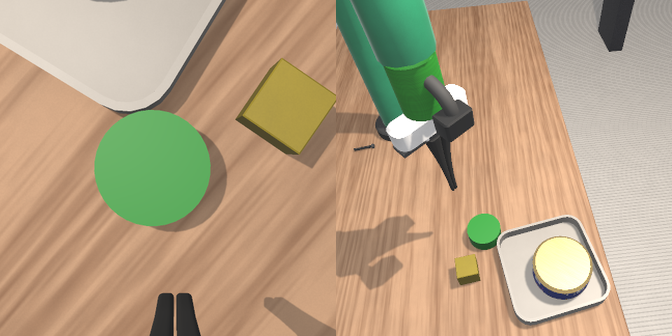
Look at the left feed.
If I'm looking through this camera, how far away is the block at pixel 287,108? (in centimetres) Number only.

22.6

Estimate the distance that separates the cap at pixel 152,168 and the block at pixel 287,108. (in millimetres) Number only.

66

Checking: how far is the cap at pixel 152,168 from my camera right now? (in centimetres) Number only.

23.5

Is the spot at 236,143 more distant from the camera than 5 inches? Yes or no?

yes

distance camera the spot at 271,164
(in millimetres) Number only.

258

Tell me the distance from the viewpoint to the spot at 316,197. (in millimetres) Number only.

258

